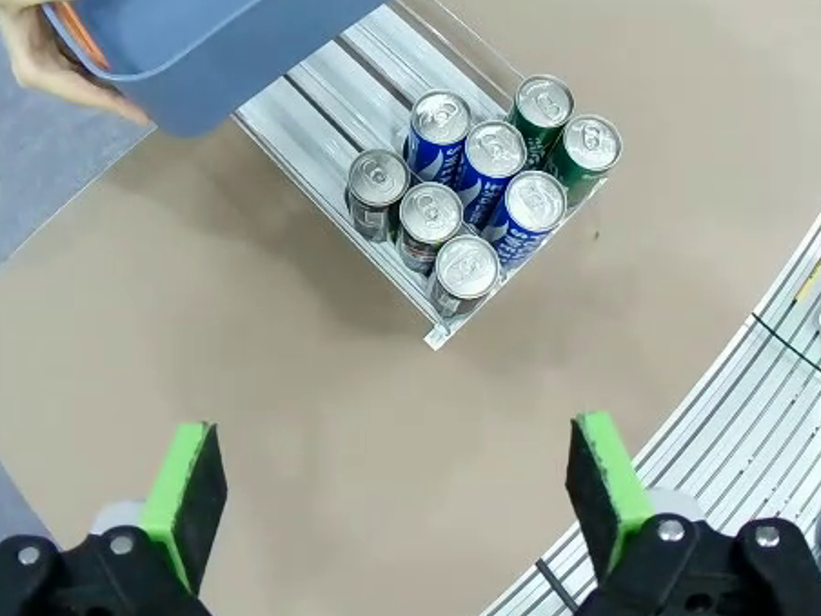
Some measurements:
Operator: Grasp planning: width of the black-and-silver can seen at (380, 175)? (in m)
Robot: 0.045 meters.
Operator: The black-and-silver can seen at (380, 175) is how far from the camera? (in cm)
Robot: 53.9 centimeters.
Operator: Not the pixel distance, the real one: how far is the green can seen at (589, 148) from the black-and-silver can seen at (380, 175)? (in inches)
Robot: 7.0 inches.
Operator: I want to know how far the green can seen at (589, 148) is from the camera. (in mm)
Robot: 533 millimeters.
